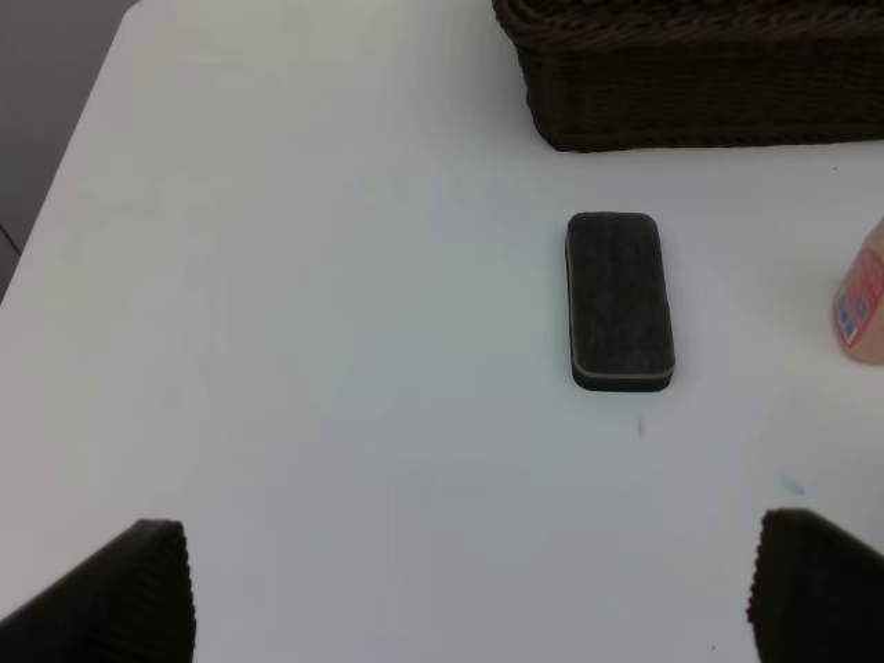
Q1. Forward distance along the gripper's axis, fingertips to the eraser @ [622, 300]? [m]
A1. 0.308 meters from the fingertips.

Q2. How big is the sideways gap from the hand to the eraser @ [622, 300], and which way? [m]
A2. 0.089 meters to the right, more or less.

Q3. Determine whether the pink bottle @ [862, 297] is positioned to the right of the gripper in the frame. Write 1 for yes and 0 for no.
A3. 1

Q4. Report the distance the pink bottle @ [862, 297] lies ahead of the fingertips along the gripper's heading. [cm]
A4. About 28.1 centimeters, forward only.

